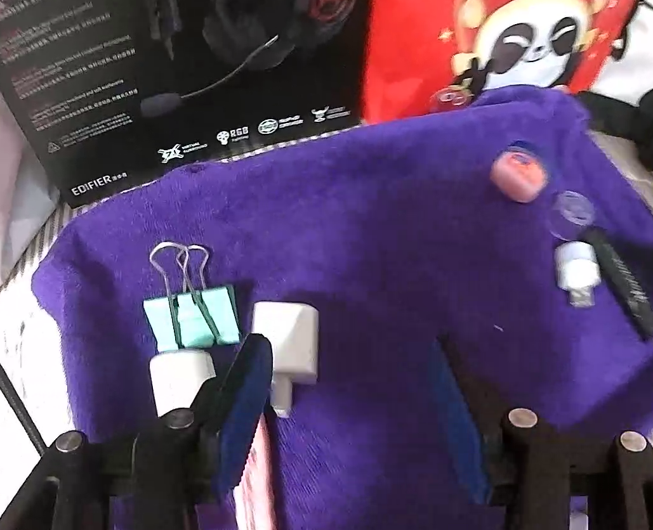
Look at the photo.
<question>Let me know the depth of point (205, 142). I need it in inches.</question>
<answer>About 8.8 in from the camera.</answer>
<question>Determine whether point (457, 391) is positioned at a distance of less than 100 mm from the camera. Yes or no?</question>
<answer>yes</answer>
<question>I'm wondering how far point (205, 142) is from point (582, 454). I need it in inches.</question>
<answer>Straight line: 9.3 in.</answer>
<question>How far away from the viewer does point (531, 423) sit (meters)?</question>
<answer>That's 0.069 m.</answer>
